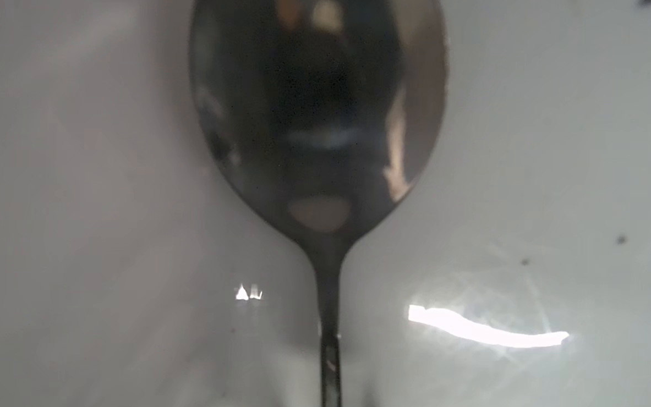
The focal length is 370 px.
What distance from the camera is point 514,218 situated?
66 mm

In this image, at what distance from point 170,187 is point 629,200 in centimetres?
7.7

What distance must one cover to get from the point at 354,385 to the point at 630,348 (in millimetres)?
60

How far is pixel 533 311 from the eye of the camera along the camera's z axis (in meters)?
0.075

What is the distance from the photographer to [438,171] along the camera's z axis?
62mm

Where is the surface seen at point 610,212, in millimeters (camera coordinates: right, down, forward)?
(48, 2, 64)

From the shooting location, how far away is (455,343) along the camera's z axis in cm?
8.0

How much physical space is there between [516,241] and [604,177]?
0.052ft

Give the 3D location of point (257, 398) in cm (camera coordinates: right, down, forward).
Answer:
(-1.7, 4.7, 9.0)

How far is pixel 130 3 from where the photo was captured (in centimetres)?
5.5

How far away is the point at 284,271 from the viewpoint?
0.074 m

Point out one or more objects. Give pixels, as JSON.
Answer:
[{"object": "spoon", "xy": [316, 92]}]

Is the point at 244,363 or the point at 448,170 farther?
the point at 244,363

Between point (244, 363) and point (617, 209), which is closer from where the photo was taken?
point (617, 209)

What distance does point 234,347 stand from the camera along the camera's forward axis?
0.084m

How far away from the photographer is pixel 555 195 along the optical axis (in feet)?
0.208

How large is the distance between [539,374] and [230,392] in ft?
0.242
